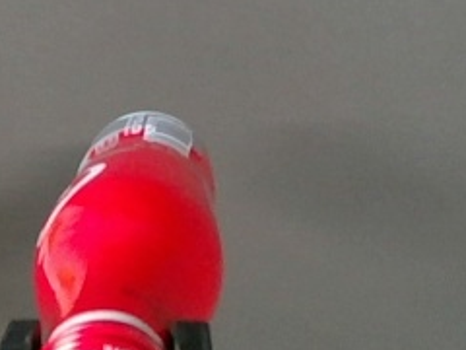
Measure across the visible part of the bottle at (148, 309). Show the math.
Actual size ~ 4.1 cm
Edges: (35, 302), (211, 313)
Size in pixels = sqrt((211 - 35)**2 + (313 - 302)**2) = 176 px
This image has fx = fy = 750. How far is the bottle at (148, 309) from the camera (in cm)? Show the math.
Distance from the camera = focal length * actual size / size in pixels = 750 * 4.1 / 176 = 17.5 cm
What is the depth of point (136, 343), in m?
0.13
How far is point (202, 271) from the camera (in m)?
0.18
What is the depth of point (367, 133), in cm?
42.3
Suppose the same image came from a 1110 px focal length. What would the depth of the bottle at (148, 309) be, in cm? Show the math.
Distance from the camera = focal length * actual size / size in pixels = 1110 * 4.1 / 176 = 25.9 cm
